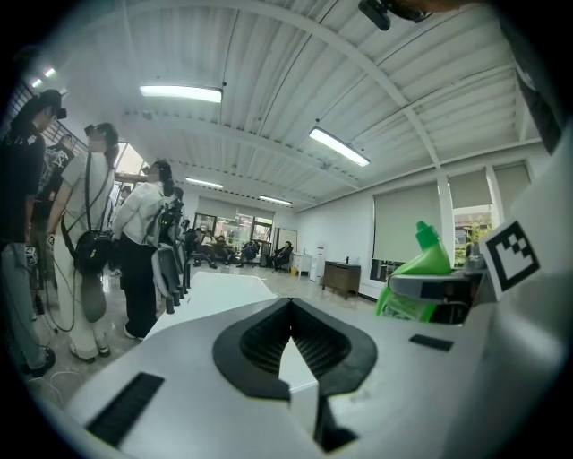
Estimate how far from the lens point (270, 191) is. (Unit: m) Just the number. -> 4.39
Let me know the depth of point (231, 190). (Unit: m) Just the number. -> 4.76
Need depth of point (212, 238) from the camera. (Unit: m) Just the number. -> 4.63
